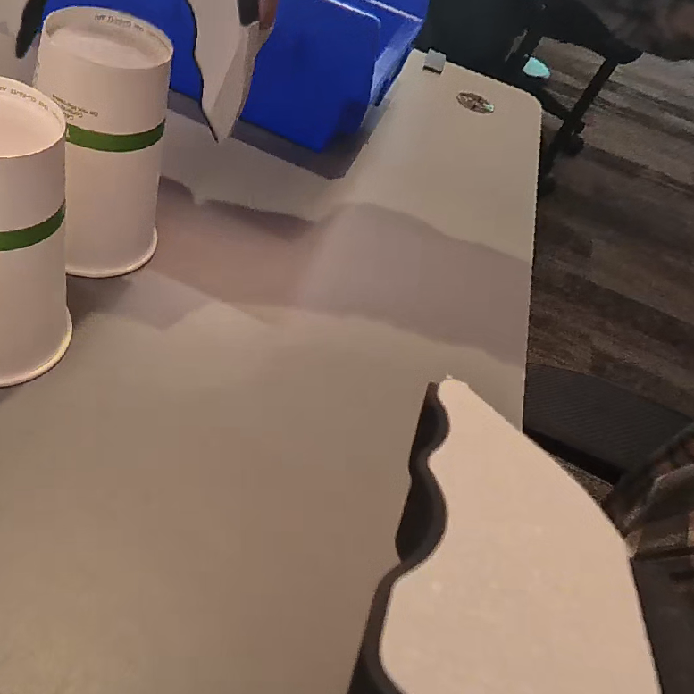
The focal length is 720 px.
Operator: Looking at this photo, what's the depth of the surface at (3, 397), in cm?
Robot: I'd say 30 centimetres.
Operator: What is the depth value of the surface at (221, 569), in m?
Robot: The surface at (221, 569) sits about 0.29 metres away.
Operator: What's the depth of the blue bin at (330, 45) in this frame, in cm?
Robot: Somewhere near 51 centimetres.
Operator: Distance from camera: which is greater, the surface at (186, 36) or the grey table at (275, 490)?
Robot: The farther one is the surface at (186, 36).
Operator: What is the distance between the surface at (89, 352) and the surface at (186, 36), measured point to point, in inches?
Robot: Roughly 12 inches in a straight line.
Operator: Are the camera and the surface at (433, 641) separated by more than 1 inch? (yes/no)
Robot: Yes.
